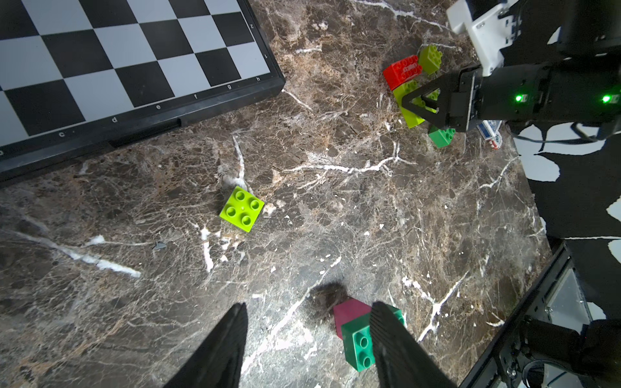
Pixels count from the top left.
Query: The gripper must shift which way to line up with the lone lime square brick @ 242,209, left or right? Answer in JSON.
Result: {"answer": "left"}
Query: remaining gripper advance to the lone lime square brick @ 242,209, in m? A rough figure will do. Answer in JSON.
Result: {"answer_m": 0.11}
